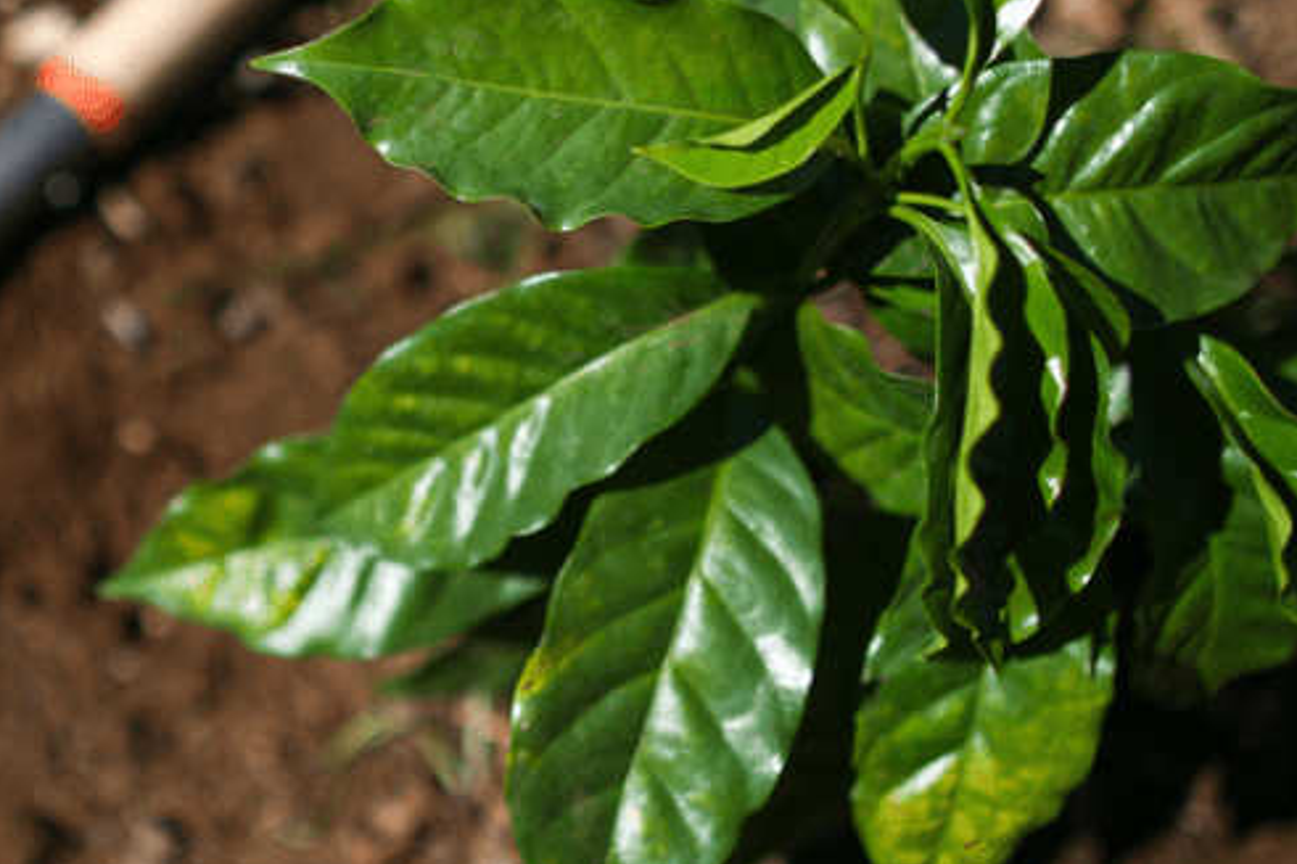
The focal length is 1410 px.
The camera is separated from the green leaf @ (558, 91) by 338 mm.
